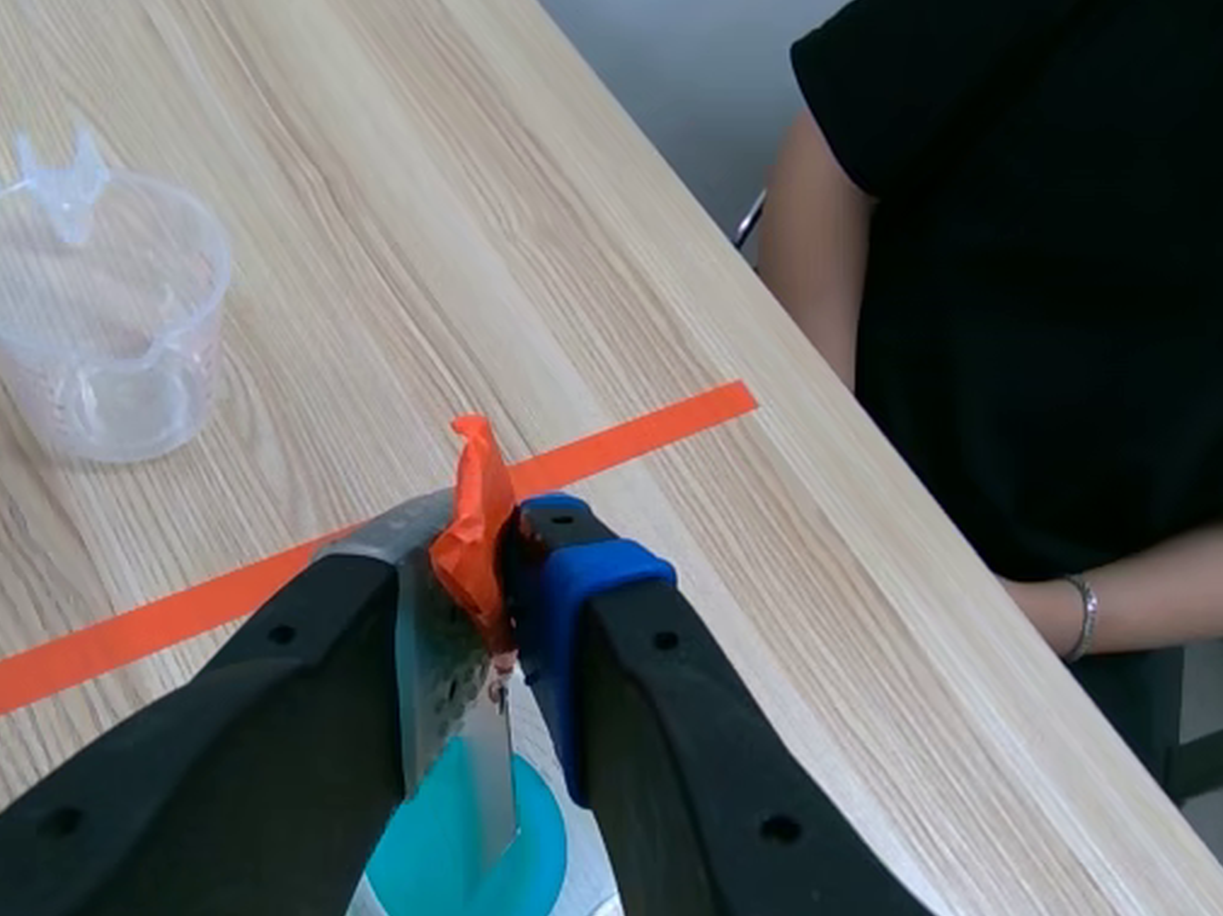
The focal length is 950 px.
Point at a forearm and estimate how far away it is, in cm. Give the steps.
Location: (812, 258)
Opposite edges: (762, 242), (866, 253)
Span in the image = sqrt((866 - 762)**2 + (253 - 242)**2) = 105 px
Real span ~ 7.7 cm
Distance = focal length * real span / span in the image = 950 * 7.7 / 105 = 69.7 cm
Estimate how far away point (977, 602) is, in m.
0.505
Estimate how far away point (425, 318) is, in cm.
48.6
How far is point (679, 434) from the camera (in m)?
0.498
